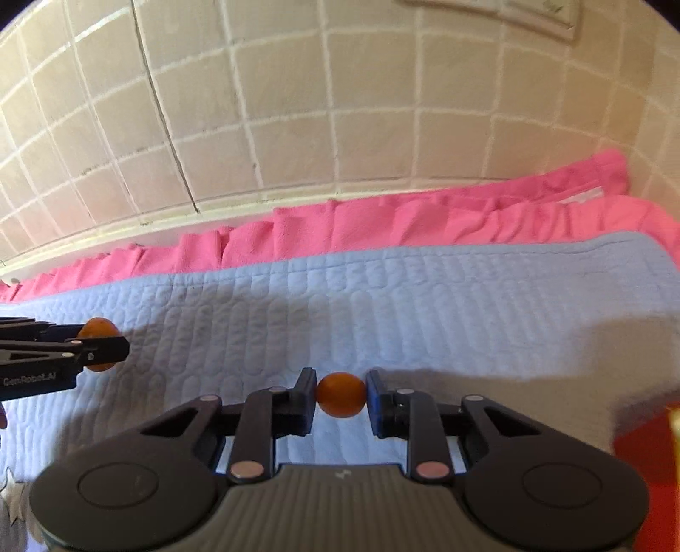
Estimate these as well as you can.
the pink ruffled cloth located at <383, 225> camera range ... 27.1 cm
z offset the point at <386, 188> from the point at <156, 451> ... 24.2 cm
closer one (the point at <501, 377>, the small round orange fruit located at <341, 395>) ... the small round orange fruit located at <341, 395>
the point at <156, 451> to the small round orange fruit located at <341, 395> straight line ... 8.1 cm
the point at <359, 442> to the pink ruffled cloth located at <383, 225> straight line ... 18.0 cm
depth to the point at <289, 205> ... 29.7 cm
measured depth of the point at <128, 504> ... 3.8 cm
